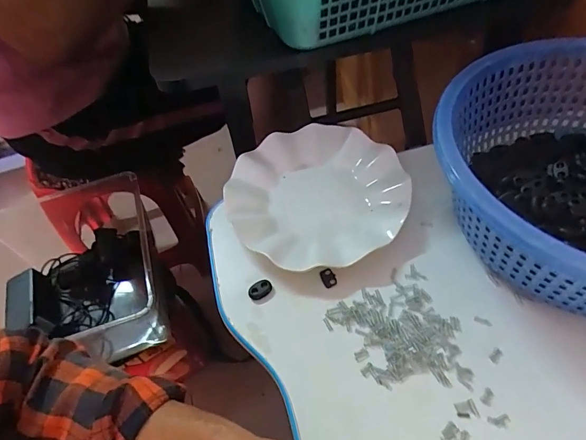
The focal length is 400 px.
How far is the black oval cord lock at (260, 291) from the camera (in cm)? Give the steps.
Opposite edges: (249, 296), (270, 282)
Physical size: about 2.3 cm
Apparent size = sqrt((270 - 249)^2 + (296 - 282)^2) = 25 px
Depth = focal length * physical size / apparent size = 400 * 2.3 / 25 = 36.8 cm
